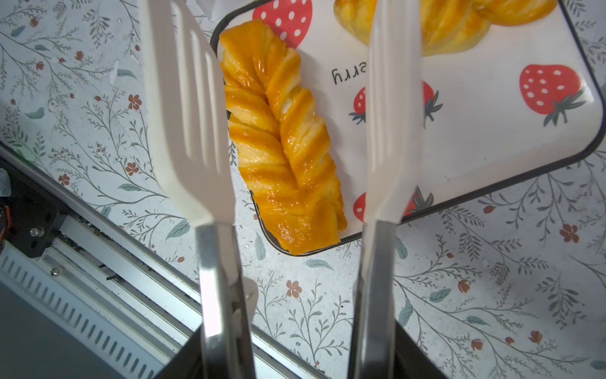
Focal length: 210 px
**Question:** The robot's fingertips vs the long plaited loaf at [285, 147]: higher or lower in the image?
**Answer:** lower

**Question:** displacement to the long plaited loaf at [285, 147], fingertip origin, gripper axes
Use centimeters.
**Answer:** 1.3 centimeters to the left, 2.3 centimeters up and 14.3 centimeters forward

